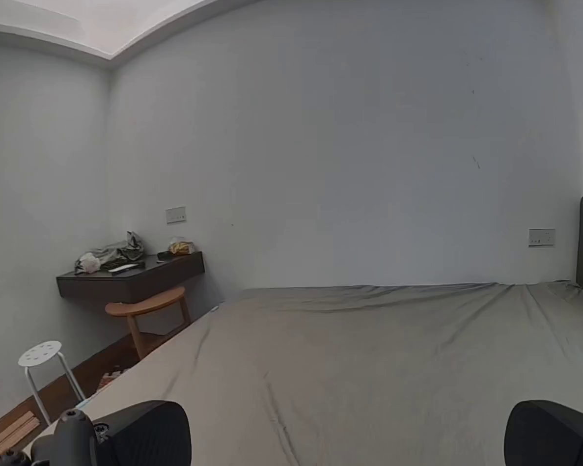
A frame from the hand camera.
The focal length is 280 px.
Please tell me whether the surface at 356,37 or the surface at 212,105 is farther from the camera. the surface at 212,105
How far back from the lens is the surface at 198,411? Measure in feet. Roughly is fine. 2 ft
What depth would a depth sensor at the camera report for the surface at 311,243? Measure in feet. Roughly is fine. 5 ft
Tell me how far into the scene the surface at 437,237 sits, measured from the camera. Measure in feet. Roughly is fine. 4 ft
